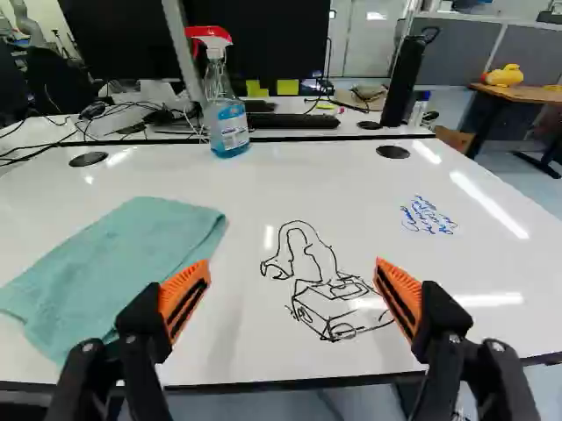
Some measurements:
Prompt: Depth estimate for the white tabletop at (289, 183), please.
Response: 45.9cm

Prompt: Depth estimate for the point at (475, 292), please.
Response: 25.9cm

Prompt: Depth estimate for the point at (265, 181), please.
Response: 46.7cm

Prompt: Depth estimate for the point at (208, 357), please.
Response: 20.5cm

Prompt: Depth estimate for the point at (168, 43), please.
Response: 49.8cm

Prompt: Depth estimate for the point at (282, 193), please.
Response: 42.9cm

